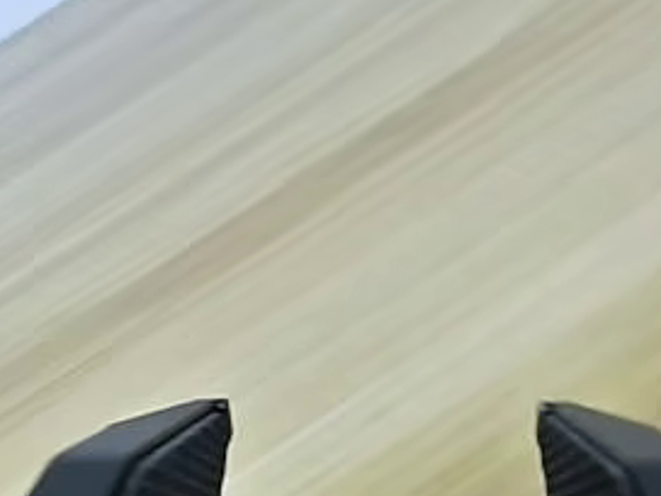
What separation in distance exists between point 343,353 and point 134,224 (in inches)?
6.13

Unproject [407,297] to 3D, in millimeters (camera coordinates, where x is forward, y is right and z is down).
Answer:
(224, 24, 15)

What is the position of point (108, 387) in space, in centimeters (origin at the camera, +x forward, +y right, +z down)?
(25.4, -7.7, 4.9)

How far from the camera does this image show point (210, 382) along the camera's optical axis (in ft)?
0.766

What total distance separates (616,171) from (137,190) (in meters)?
0.224

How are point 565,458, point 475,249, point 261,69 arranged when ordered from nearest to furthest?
1. point 565,458
2. point 475,249
3. point 261,69

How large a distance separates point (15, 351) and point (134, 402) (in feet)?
0.274

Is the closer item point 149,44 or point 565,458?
point 565,458

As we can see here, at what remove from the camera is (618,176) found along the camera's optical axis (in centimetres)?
22.6

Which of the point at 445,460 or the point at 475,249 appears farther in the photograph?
the point at 475,249

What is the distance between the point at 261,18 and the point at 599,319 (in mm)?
334

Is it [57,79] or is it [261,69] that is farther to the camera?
[57,79]

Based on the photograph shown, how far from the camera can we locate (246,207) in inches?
12.07

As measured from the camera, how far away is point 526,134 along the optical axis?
0.263 meters

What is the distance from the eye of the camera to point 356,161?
0.972ft

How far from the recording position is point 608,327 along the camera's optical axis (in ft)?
0.604

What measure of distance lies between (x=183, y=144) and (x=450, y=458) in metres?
0.250

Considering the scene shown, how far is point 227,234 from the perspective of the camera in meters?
0.298

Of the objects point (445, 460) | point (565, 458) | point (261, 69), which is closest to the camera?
point (565, 458)

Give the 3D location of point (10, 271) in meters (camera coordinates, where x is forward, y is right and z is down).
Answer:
(0.355, -0.150, 0.012)

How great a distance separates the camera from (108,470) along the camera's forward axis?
72 mm

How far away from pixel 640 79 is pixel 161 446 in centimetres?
23.2

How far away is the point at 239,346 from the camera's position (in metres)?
0.240
